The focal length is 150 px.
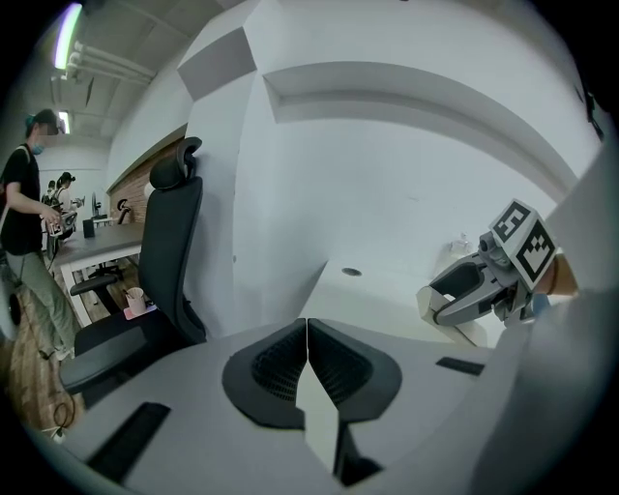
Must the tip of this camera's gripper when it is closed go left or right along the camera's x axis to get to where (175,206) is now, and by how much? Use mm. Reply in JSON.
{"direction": "left", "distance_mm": 396}

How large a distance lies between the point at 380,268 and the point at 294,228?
0.375m

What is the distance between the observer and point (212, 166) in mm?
425

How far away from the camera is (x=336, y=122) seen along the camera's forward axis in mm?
447

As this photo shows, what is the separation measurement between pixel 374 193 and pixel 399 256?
25.1 cm

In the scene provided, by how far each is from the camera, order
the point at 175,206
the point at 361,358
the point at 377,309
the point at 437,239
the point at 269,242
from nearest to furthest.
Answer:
1. the point at 361,358
2. the point at 377,309
3. the point at 175,206
4. the point at 437,239
5. the point at 269,242

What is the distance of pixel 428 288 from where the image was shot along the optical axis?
181mm

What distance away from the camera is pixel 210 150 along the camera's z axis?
418 millimetres

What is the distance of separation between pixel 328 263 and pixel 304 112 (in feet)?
2.027

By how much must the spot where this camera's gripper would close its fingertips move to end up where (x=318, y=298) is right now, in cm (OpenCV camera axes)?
(1.5, 5.1, 18.4)

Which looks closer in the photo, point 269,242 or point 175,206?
point 175,206

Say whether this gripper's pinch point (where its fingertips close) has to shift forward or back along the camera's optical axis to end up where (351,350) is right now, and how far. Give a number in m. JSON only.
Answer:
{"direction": "back", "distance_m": 0.046}

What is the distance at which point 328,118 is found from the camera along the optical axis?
45.0 cm

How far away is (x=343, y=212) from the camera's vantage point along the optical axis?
52.0 cm

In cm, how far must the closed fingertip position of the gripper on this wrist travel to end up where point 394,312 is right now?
24.8

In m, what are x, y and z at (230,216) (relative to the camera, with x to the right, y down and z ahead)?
(-0.248, -0.104, 0.434)

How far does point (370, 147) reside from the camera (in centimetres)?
43.8

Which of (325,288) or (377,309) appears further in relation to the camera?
(325,288)

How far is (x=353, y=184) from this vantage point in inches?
19.21

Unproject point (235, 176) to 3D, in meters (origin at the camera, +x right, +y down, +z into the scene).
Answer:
(-0.225, -0.226, 0.404)

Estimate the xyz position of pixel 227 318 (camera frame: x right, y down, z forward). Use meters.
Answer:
(-0.340, 0.301, 0.544)

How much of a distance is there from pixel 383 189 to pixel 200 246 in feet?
2.376

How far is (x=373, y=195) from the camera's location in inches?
18.76

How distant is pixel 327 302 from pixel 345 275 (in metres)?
0.172

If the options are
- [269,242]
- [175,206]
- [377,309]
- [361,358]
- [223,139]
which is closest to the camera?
[361,358]

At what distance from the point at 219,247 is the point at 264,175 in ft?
1.070

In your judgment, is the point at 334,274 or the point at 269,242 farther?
the point at 269,242
